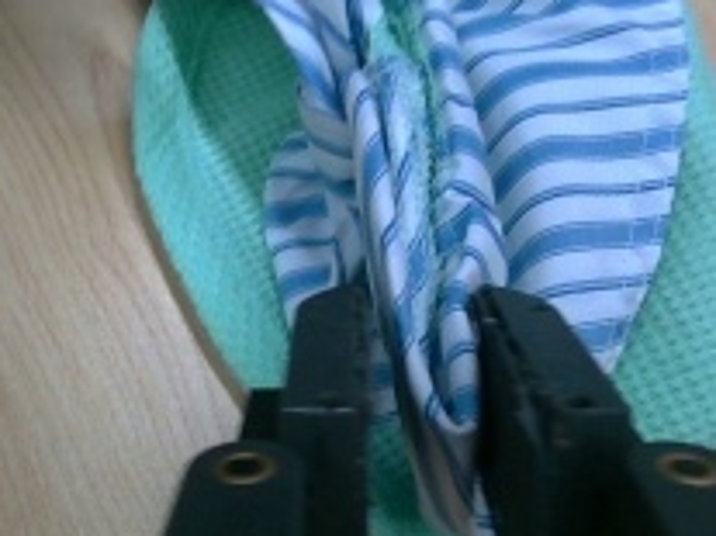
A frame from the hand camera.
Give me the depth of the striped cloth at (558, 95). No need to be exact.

13 cm

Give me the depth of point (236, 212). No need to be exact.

15 cm

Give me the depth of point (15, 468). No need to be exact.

12 cm

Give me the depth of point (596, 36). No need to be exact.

14 cm

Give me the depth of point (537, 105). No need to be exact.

13 cm

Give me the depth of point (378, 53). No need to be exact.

11 cm

